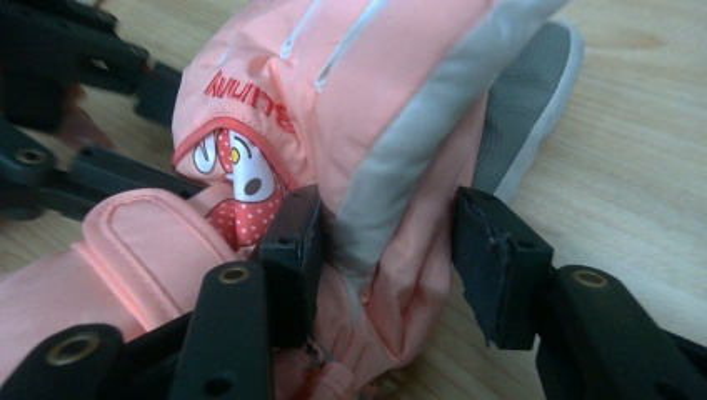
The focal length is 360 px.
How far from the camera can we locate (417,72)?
0.07m

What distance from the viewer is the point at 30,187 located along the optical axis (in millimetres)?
91

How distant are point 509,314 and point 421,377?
6.0 cm

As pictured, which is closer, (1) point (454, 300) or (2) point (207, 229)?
(2) point (207, 229)

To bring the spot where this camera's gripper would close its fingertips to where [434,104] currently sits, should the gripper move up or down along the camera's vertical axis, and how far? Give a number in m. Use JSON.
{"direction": "up", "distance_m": 0.027}

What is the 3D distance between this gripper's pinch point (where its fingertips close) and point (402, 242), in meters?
0.02

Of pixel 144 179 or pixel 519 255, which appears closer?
pixel 519 255

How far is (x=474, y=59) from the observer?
65 millimetres

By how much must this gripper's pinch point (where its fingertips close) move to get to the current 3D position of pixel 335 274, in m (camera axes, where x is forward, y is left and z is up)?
(-0.017, 0.013, -0.011)

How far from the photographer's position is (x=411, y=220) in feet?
0.30

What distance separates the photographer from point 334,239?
3.65 inches

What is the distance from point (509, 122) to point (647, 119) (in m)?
0.06

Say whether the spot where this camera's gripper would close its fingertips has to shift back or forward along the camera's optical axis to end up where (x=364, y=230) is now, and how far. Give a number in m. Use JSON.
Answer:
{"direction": "back", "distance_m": 0.025}

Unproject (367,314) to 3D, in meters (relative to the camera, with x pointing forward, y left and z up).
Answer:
(0.094, -0.004, -0.029)

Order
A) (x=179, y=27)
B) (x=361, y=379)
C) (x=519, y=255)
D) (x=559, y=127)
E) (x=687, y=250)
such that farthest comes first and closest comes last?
1. (x=179, y=27)
2. (x=559, y=127)
3. (x=687, y=250)
4. (x=361, y=379)
5. (x=519, y=255)

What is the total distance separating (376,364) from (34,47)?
14.4 cm

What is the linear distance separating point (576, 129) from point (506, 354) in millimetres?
88

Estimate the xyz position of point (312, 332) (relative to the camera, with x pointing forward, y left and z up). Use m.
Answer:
(0.083, 0.009, -0.030)

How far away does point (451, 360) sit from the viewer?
0.393ft

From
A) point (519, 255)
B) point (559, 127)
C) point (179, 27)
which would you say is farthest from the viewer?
point (179, 27)

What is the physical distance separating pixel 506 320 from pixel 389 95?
0.169ft

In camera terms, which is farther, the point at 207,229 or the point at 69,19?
the point at 69,19

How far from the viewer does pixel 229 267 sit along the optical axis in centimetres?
6.9

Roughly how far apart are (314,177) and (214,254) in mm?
32

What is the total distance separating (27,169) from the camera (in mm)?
88

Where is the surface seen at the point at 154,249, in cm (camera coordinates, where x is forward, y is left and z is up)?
(8.0, 4.4, -1.1)

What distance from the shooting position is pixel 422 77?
67 mm
